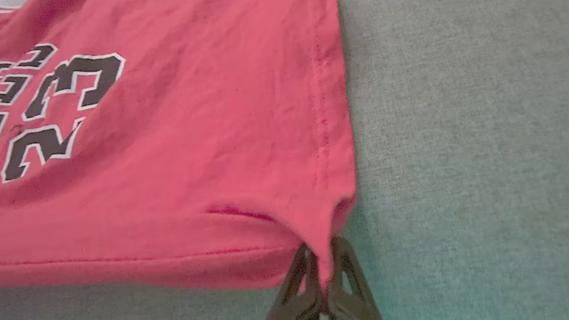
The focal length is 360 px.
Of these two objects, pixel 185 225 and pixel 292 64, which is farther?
pixel 292 64

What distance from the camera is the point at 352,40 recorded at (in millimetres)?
203

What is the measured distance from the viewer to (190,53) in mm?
224

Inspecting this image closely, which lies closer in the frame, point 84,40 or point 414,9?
point 414,9

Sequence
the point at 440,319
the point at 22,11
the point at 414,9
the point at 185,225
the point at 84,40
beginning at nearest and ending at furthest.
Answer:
the point at 440,319 < the point at 185,225 < the point at 414,9 < the point at 84,40 < the point at 22,11

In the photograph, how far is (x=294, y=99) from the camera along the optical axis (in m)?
0.18

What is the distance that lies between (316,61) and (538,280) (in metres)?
0.14

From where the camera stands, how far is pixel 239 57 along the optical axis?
208 mm

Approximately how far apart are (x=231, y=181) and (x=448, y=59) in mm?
120

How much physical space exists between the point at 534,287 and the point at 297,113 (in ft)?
0.41

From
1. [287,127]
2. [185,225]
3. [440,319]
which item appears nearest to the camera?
[440,319]

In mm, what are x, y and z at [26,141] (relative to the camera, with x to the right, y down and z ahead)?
(-161, -11, 240)

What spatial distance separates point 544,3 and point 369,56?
90 millimetres

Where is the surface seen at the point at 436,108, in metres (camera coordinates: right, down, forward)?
(0.070, -0.024, 0.164)

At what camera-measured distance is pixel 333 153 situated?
163mm

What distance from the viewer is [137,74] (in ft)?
0.73

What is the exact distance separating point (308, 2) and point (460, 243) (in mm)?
151

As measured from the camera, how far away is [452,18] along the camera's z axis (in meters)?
0.19

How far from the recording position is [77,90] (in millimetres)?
245

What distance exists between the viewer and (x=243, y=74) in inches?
7.91

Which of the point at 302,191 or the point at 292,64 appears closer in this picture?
the point at 302,191

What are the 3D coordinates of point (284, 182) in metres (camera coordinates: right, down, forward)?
(0.000, 0.010, 0.160)

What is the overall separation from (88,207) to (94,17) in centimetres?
15.6
